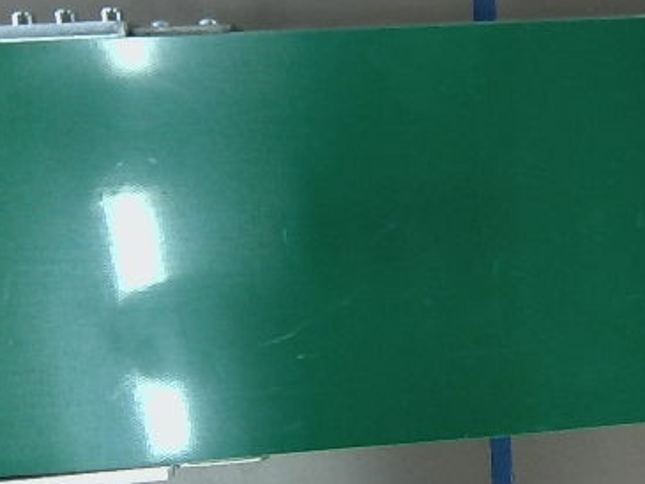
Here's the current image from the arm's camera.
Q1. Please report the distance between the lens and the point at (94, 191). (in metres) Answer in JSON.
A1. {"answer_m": 0.284}

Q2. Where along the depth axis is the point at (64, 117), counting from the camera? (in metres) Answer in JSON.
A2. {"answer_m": 0.279}

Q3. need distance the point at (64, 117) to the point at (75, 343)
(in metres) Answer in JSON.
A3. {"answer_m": 0.077}

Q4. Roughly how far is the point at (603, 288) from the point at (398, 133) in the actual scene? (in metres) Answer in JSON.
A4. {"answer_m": 0.093}

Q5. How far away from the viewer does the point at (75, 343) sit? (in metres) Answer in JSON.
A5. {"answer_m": 0.293}

